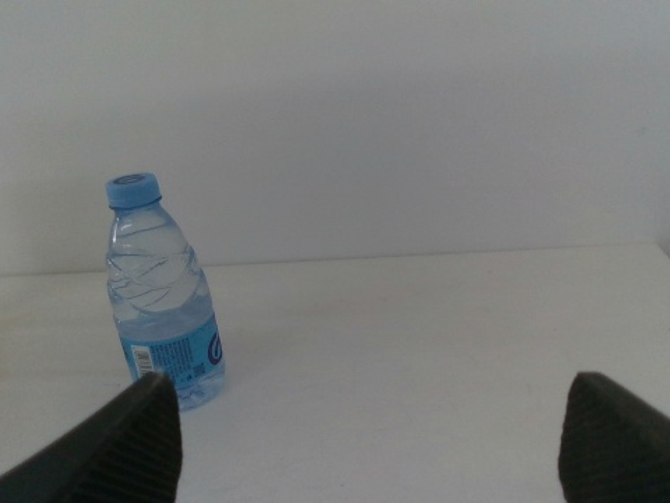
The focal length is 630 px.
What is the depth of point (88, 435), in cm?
9.1
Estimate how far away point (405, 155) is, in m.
0.604
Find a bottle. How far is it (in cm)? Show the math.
Location: (159, 292)
Endpoints: (129, 174), (187, 408)
Apparent size = sqrt((187 - 129)^2 + (408 - 174)^2) = 241 px
Physical size ≈ 16.3 cm
Depth = focal length * physical size / apparent size = 630 * 16.3 / 241 = 42.6 cm
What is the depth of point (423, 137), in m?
0.595
